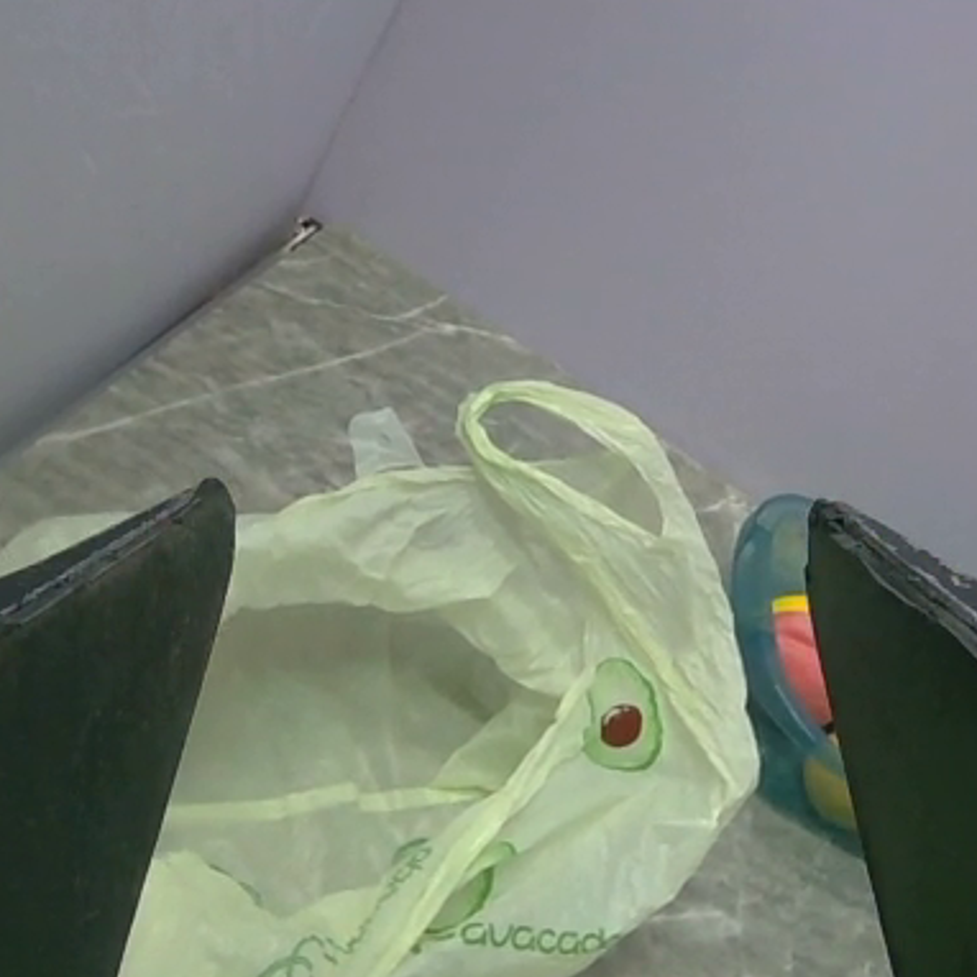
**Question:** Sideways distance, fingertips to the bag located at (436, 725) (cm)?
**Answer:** It's 6.1 cm to the left.

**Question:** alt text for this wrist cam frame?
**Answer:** An open, pale green plastic bag with avocado prints sits on a grey marbled surface between two dark gripper fingers.

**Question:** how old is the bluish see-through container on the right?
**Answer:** Can't tell its age from a photo.

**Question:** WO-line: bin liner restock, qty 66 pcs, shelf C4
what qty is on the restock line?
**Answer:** 66 pcs

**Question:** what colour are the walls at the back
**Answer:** The walls are a plain grey with a slight purple tint.

